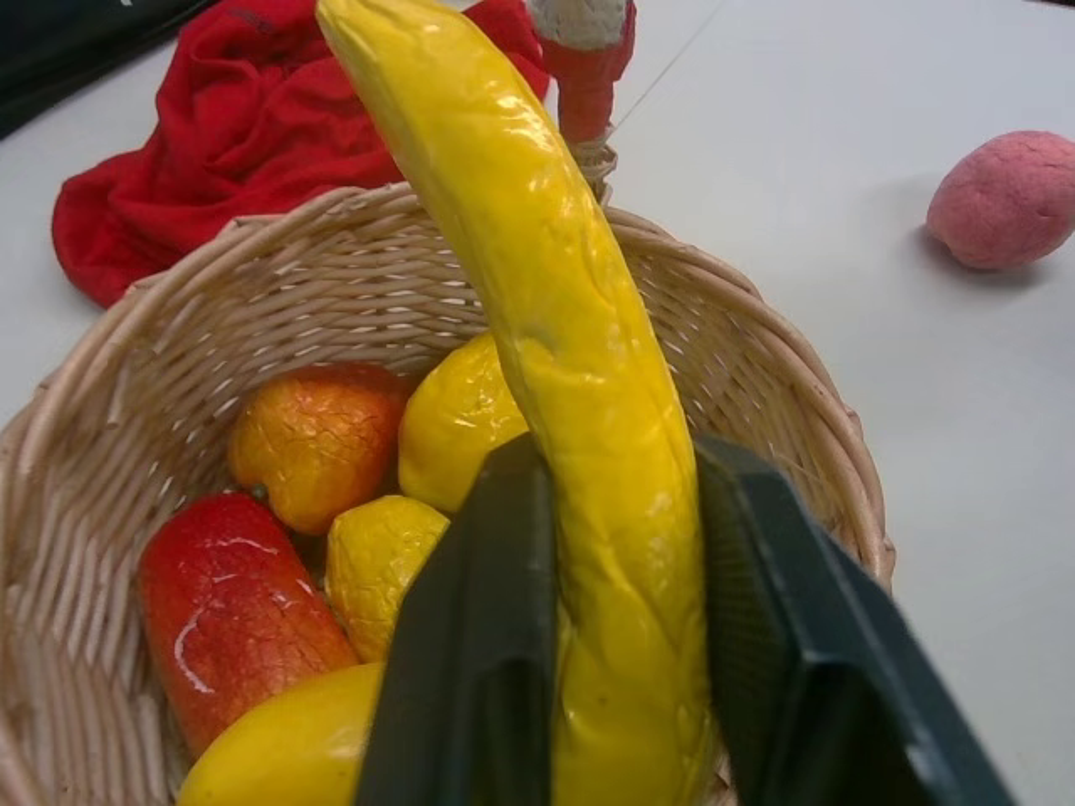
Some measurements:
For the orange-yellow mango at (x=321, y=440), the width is 0.053 meters.
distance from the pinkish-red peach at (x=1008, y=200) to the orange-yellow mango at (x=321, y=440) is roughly 0.297 meters
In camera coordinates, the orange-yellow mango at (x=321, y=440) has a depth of 0.208 meters.
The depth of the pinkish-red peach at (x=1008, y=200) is 0.282 meters.
